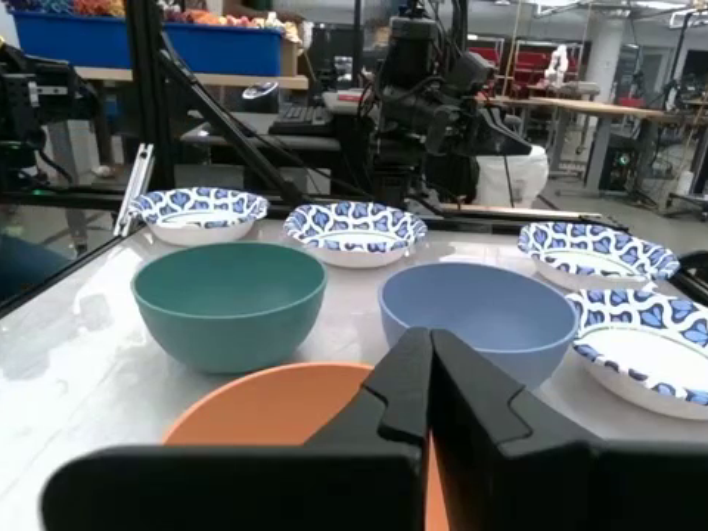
[request] i need the depth for the orange bowl seen at (272, 406)
Answer in centimetres.
[reply] Roughly 26.1 cm.
[request] What's the z-distance of point (157, 227) from the camera (centimetres)?
[reply] Roughly 60.0 cm.
[request] camera to point (511, 493) distance pls
Answer in centimetres.
[reply] Roughly 5.2 cm.
[request] how far is it the orange bowl seen at (272, 406) to point (550, 252)
Answer in centimetres.
[reply] Roughly 49.9 cm.
[request] Depth to point (67, 365), please. Answer in centimetres.
[reply] Roughly 38.9 cm.
[request] What distance separates point (157, 227) from point (394, 165) (centimetres)?
[reply] Roughly 35.0 cm.
[request] Okay, how far behind point (550, 252) does point (394, 165) sit (centimetres)?
[reply] Roughly 9.6 cm.
